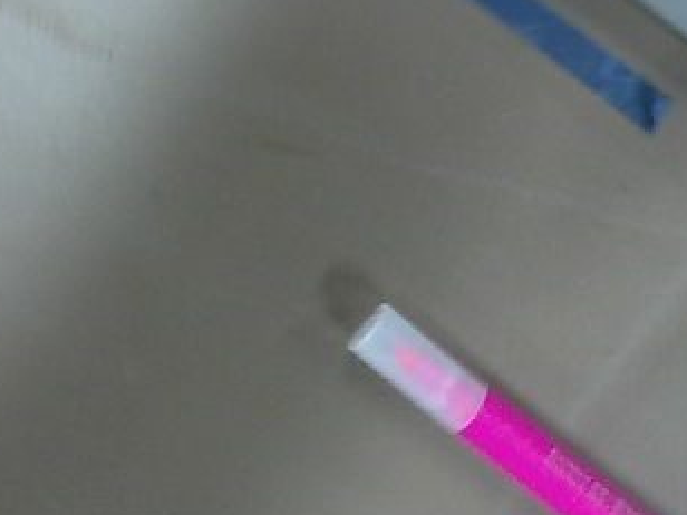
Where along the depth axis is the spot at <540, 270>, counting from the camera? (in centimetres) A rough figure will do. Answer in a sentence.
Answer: From the lens, the spot at <540, 270> is about 27 cm away.
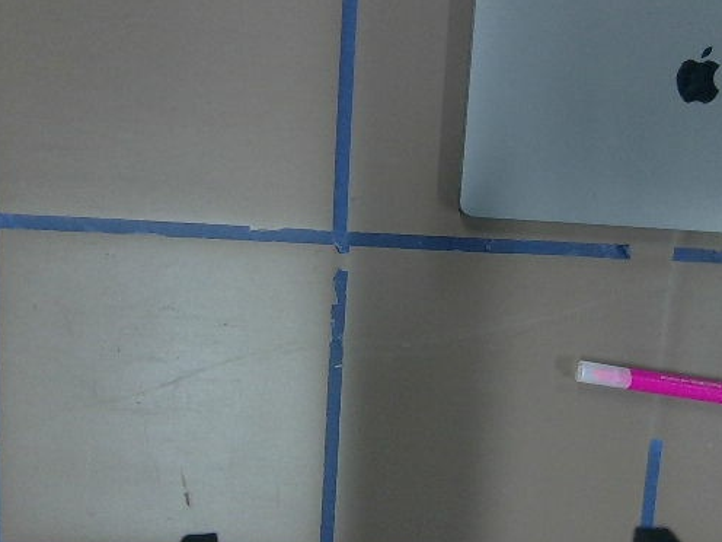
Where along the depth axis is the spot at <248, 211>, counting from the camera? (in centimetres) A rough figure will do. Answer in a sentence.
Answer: From the lens, the spot at <248, 211> is about 47 cm away.
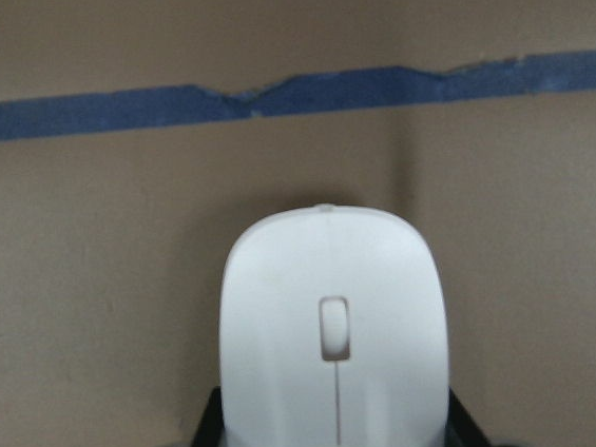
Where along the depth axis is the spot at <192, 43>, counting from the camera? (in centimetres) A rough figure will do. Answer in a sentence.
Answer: From the lens, the spot at <192, 43> is about 13 cm away.
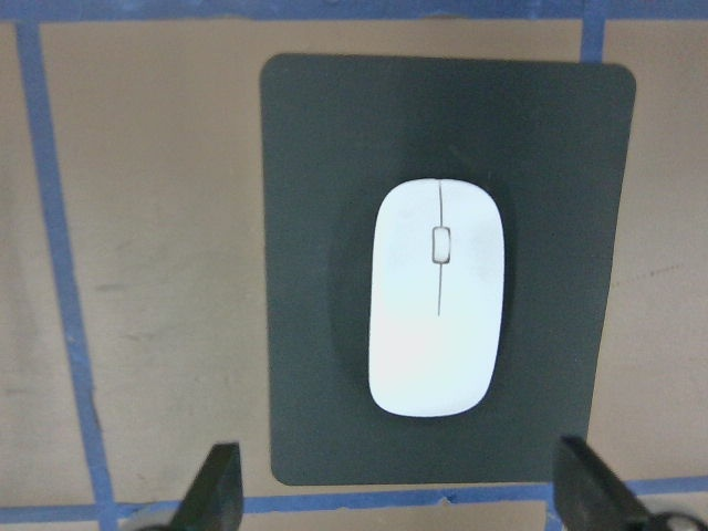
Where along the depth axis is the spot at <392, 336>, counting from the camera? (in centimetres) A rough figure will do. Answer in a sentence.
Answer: From the lens, the spot at <392, 336> is about 23 cm away.
